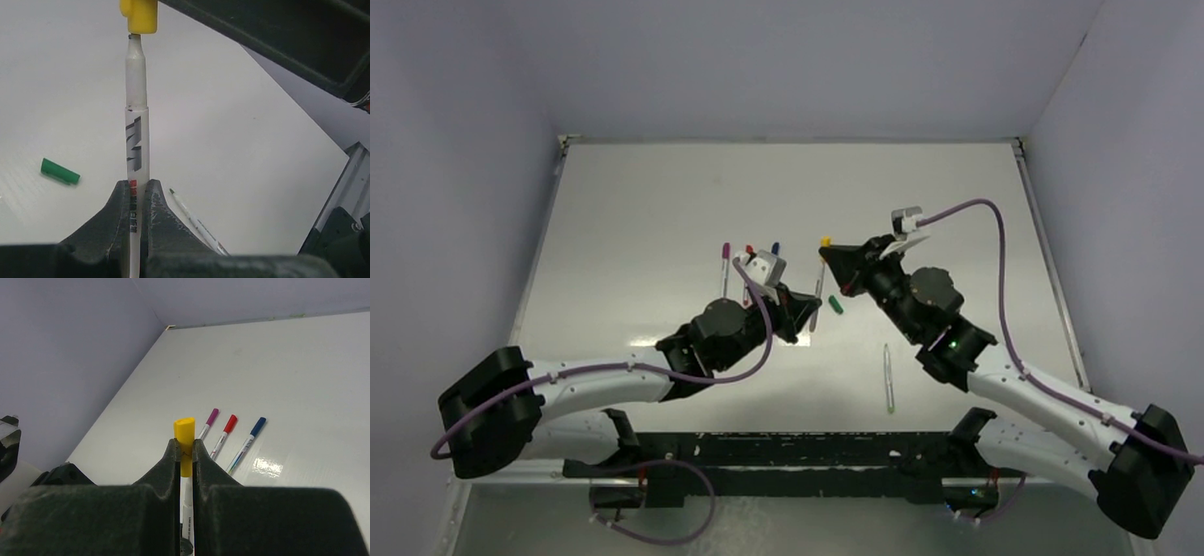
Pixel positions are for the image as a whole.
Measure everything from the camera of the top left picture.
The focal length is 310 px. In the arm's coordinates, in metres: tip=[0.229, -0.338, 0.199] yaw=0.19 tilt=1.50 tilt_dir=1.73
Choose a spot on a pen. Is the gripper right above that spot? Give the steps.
Pen: at (135, 140)
Spot straight below the gripper: (140, 187)
Offset right in the picture: about -0.012 m
Offset up in the picture: about 0.007 m
Picture right, in the arm's axes = (cos(yaw), sin(yaw)) = (cos(0.19), sin(0.19)) = (0.982, 0.189)
Picture up, in the arm's axes = (-sin(yaw), cos(yaw)) = (-0.189, 0.982)
Move = offset right * picture right + offset up * picture up = -0.012 * (0.982, 0.189) + 0.007 * (-0.189, 0.982) = (-0.013, 0.005) m
Goal = tip + move = (0.229, -0.338) + (-0.013, 0.005) = (0.216, -0.333) m
Length of the move = sqrt((-0.013)^2 + 0.005^2) = 0.014 m
Lined up (within 0.02 m)? 0.014 < 0.02, so yes
